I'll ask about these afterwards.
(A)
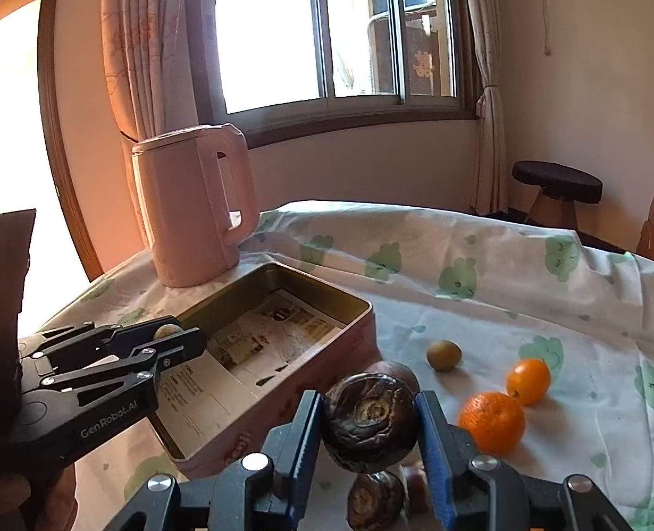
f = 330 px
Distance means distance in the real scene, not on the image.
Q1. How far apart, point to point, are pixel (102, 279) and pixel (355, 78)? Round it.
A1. 150 centimetres

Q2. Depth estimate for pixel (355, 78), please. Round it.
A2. 148 centimetres

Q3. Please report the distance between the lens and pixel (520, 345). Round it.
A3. 26 centimetres

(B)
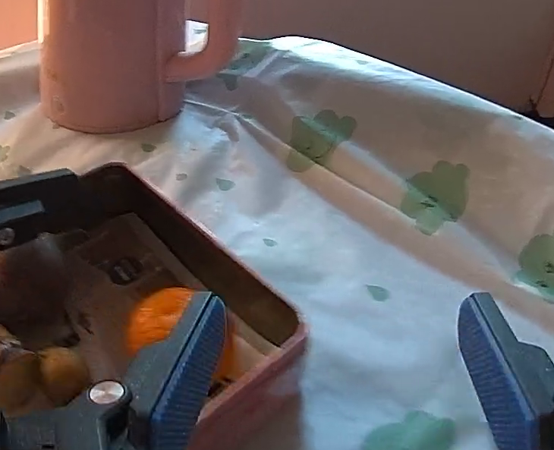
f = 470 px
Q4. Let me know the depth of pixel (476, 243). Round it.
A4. 27 centimetres

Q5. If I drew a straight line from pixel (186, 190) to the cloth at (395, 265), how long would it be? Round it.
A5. 14 centimetres

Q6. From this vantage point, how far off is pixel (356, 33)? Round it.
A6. 132 centimetres

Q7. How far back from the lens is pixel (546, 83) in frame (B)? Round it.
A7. 189 centimetres

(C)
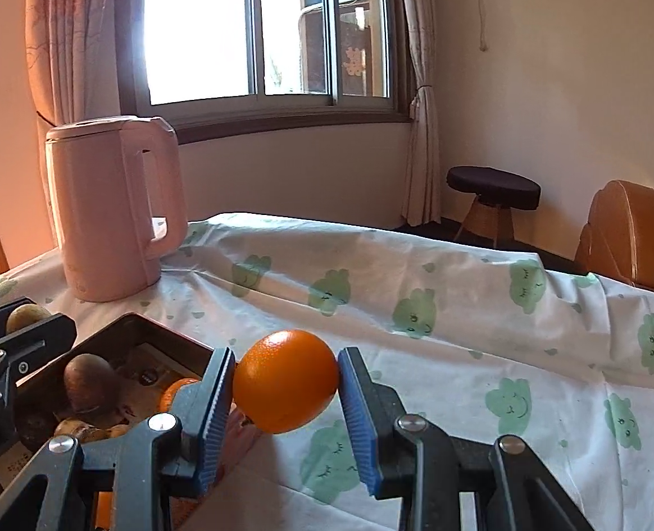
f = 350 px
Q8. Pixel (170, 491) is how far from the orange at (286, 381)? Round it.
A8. 5 centimetres

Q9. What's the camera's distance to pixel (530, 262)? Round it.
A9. 33 centimetres

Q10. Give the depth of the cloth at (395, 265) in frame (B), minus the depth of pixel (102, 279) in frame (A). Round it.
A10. -20 centimetres

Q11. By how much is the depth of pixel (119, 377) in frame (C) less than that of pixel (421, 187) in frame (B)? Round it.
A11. 6 centimetres

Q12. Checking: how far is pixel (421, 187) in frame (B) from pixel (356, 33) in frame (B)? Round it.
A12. 117 centimetres

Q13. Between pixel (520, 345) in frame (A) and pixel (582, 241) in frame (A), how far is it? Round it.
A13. 217 centimetres

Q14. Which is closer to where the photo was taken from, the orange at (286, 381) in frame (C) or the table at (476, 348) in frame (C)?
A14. the orange

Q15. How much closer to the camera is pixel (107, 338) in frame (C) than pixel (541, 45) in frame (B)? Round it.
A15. 153 centimetres

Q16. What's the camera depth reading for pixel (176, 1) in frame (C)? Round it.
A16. 93 centimetres

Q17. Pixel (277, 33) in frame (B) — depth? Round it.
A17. 121 centimetres

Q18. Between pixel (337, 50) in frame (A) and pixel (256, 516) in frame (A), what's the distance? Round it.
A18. 171 centimetres

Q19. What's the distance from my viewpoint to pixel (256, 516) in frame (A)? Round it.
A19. 6 centimetres

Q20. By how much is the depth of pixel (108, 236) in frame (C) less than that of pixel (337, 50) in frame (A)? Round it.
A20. 101 centimetres

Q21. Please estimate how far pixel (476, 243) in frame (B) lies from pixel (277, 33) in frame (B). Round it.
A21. 109 centimetres

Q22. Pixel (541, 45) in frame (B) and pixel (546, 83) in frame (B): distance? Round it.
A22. 20 centimetres

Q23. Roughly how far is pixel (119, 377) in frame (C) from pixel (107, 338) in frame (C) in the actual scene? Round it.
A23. 4 centimetres

